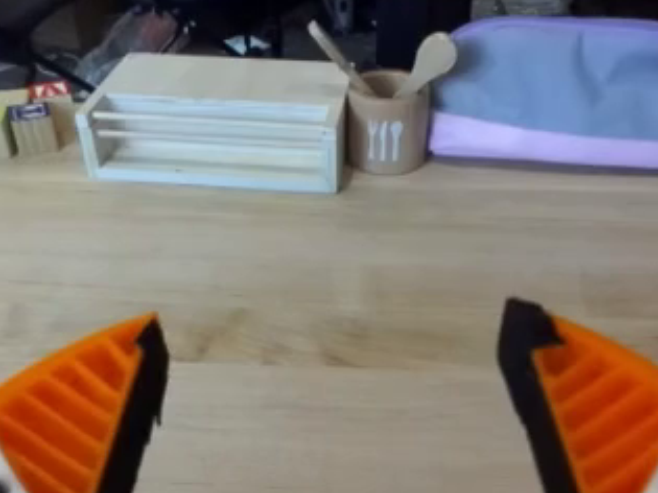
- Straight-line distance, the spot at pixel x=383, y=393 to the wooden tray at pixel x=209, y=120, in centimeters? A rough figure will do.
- 26 cm
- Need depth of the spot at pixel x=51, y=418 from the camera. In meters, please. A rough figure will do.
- 0.14 m
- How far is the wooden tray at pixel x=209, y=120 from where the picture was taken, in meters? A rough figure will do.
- 0.56 m
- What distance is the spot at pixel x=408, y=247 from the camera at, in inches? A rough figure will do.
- 20 in
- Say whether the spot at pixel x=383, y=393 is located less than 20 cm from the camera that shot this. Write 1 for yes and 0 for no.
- 0
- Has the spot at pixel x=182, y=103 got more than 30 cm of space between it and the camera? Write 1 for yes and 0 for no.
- 1
